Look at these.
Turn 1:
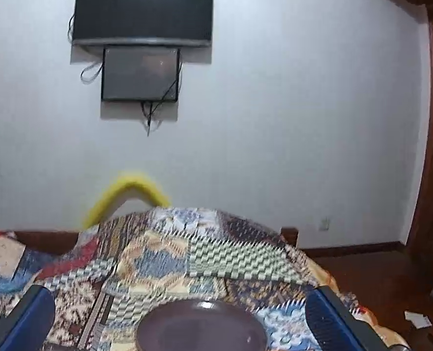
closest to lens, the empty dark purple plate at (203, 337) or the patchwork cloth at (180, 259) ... The empty dark purple plate
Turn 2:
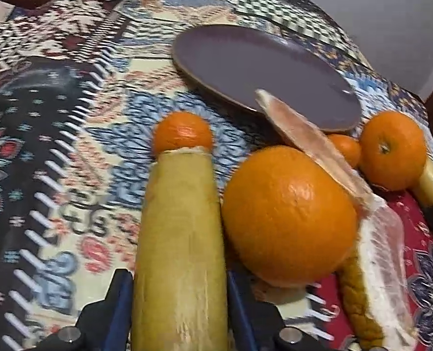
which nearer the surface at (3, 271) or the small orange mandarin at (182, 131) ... The surface at (3, 271)
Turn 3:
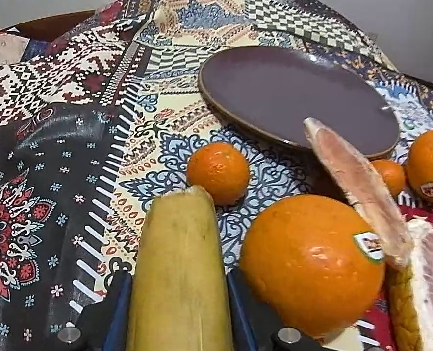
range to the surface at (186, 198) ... 0.5 ft
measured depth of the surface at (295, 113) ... 0.8 ft
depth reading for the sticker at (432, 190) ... 0.6 ft
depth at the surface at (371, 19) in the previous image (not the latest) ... 4.9 ft
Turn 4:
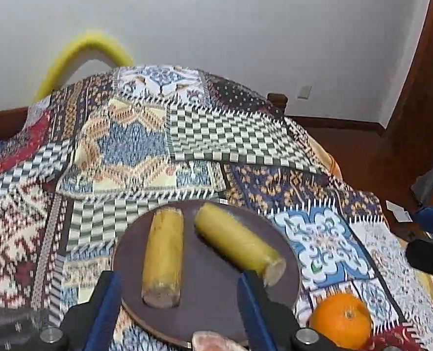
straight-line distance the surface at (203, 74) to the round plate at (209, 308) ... 1.9 ft
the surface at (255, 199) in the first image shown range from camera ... 5.9 ft
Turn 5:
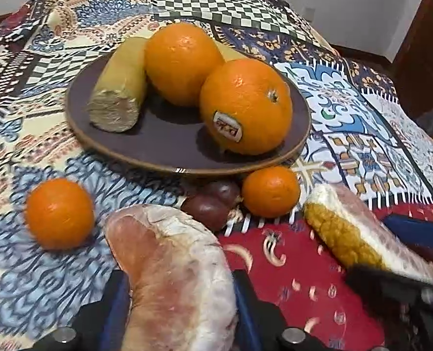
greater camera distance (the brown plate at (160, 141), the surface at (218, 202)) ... The brown plate at (160, 141)
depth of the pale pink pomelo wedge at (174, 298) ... 0.3 ft
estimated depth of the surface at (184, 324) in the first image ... 1.4 ft
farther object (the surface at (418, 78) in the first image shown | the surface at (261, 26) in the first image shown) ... The surface at (418, 78) in the first image shown
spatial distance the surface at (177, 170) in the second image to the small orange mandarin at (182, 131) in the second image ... 0.1 ft
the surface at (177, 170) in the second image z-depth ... 0.5 ft
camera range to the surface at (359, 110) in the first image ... 6.0 ft
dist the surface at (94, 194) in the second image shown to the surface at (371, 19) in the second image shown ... 6.4 ft
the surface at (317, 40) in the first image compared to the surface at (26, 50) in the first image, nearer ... The surface at (26, 50) in the first image
